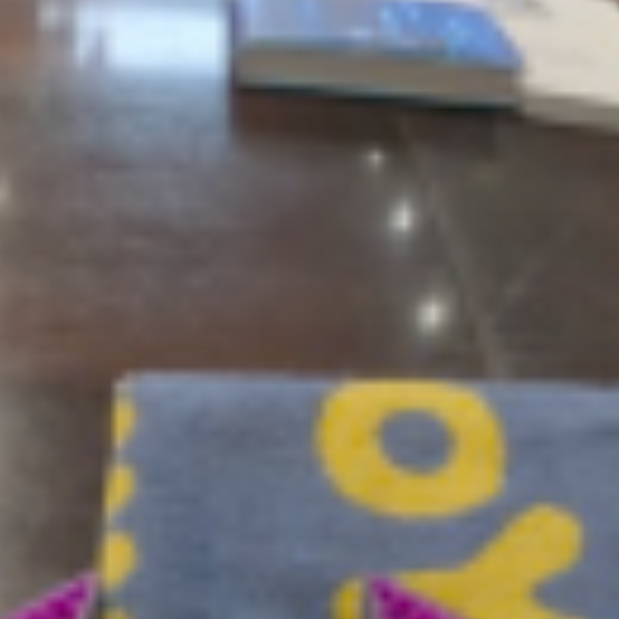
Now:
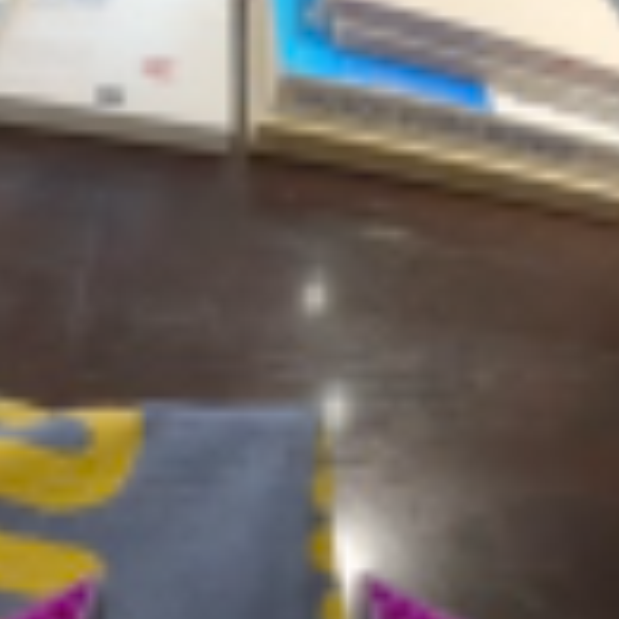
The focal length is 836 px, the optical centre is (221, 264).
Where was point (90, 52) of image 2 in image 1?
[588, 56]
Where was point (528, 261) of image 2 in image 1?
out of view
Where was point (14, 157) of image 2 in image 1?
[596, 153]
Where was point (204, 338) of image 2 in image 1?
out of view
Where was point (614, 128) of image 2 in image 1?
out of view
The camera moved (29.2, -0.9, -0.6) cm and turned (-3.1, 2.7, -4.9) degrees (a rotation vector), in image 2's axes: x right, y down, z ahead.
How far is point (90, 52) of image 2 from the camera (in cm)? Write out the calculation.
Same point in image 1: (588, 56)
Lens distortion: too large to triangulate
Depth ≈ 48.1 cm
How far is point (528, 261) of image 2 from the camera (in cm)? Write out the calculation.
Same point in image 1: out of view, so can't triangulate
Depth ≈ 43.8 cm
